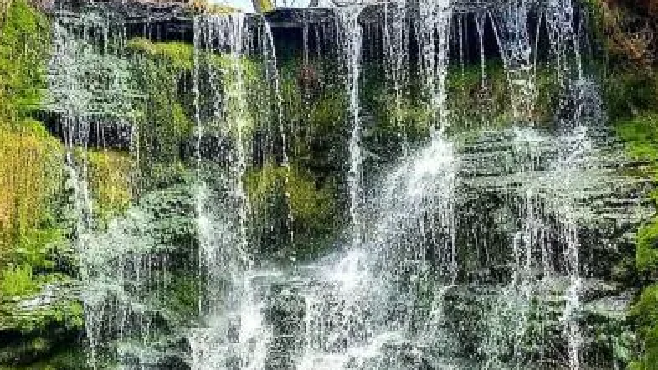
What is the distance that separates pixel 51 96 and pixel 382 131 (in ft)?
12.9

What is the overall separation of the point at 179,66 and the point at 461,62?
343 cm

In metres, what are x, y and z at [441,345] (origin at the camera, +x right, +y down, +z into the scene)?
(1.04, 1.50, 7.91)

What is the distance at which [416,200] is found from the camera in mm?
9435

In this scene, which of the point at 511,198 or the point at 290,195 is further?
the point at 290,195

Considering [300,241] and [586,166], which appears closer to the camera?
[586,166]

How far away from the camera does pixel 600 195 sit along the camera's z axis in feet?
25.7

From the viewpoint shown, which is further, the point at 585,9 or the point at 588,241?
the point at 585,9

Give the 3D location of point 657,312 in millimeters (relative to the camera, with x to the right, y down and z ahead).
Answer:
(2619, 1017, 6823)

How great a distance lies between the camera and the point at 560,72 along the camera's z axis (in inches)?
386

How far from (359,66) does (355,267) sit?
268 centimetres

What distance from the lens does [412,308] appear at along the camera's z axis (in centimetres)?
844

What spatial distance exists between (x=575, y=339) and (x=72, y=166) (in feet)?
18.0

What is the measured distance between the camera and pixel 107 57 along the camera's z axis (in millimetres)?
10025

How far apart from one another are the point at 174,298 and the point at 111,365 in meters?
1.08

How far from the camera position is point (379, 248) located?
30.9 feet

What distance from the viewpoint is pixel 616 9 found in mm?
9341

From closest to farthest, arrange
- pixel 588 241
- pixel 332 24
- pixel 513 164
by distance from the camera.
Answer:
pixel 588 241, pixel 513 164, pixel 332 24

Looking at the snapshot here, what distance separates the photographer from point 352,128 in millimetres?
10700

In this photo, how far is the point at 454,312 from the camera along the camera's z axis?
8.00 meters

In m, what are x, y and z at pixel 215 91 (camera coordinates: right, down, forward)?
(-1.41, -1.16, 10.55)

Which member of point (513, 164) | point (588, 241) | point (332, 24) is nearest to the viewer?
point (588, 241)

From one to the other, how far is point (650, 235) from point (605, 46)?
3034 mm
